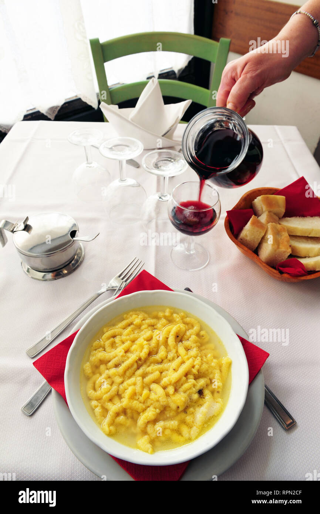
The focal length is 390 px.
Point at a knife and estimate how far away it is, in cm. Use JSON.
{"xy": [273, 403], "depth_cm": 48.6}
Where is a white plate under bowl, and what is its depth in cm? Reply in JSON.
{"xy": [197, 464], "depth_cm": 42.9}
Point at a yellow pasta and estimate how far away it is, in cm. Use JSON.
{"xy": [155, 378], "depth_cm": 47.2}
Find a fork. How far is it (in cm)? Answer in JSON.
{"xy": [46, 385], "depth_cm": 49.6}
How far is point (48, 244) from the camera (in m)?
0.578
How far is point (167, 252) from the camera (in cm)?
66.5
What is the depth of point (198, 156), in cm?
58.8
